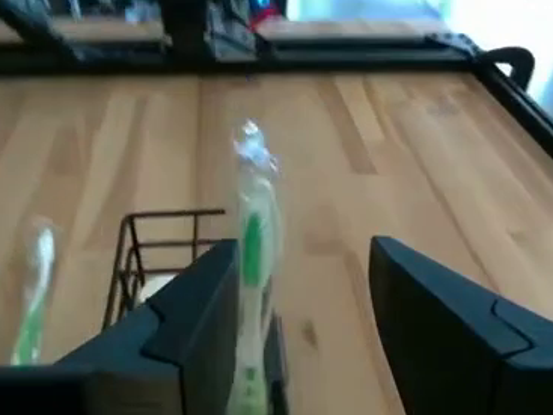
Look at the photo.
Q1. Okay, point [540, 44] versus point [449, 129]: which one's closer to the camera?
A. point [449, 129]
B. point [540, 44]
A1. A.

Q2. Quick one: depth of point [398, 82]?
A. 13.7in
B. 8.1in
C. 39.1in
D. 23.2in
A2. D.

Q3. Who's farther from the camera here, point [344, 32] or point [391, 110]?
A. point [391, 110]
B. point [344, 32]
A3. B.

